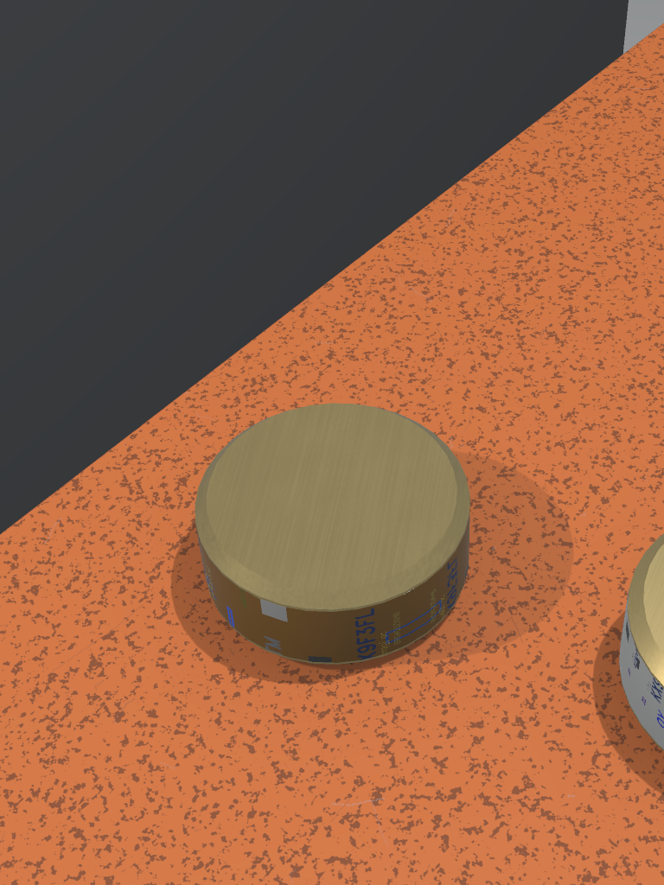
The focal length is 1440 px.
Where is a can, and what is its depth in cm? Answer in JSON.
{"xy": [334, 532], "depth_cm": 43.1}
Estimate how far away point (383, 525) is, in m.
0.432
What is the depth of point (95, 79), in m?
0.785
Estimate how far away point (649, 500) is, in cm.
47.9
